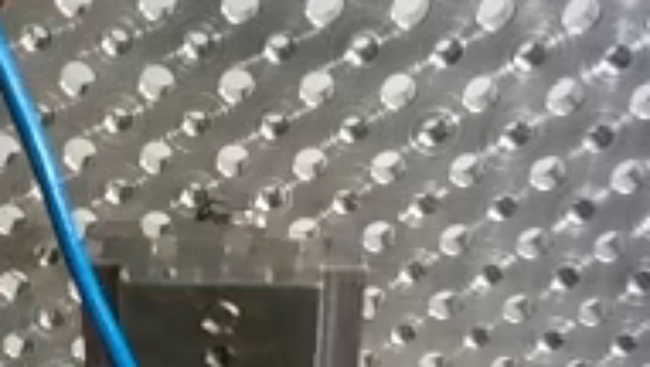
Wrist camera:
How far does the camera sit from the steel holder bracket at (219,324)? Round it. 0.14 meters.
Checking: how far is pixel (600,334) from pixel (185,293)? Round it. 0.18 meters.
Is it the case that pixel (284,22) is closer to the camera than pixel (600,334)? Yes.
